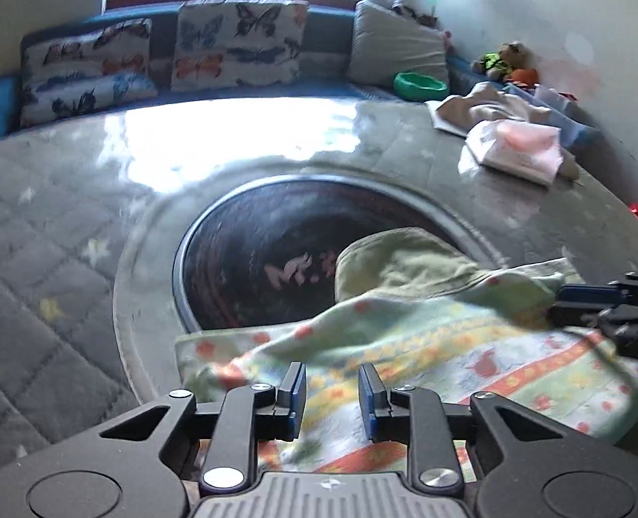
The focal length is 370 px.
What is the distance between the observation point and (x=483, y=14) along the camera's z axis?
1.724 m

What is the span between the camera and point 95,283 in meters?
0.218

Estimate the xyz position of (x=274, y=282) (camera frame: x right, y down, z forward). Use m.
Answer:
(-0.029, 0.016, 0.245)

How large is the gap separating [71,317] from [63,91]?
4.756 feet

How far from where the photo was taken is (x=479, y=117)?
53.3 centimetres

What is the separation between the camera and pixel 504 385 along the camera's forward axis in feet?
0.558

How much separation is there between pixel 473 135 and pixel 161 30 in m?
1.519

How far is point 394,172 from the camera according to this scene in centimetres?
38.6

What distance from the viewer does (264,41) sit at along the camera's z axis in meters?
1.480

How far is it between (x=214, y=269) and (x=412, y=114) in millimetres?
452

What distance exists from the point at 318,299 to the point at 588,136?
5.639 feet

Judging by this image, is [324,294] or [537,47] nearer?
[324,294]

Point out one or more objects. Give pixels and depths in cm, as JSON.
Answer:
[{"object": "patterned cloth", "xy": [435, 356], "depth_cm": 18.5}]

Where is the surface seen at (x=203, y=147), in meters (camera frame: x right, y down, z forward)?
(-0.124, -0.121, 0.370)

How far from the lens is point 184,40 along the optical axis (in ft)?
4.460

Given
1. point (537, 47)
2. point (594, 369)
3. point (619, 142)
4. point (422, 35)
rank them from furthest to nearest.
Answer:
1. point (422, 35)
2. point (537, 47)
3. point (619, 142)
4. point (594, 369)

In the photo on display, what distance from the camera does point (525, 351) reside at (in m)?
0.195

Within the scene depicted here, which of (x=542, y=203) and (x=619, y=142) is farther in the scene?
(x=619, y=142)
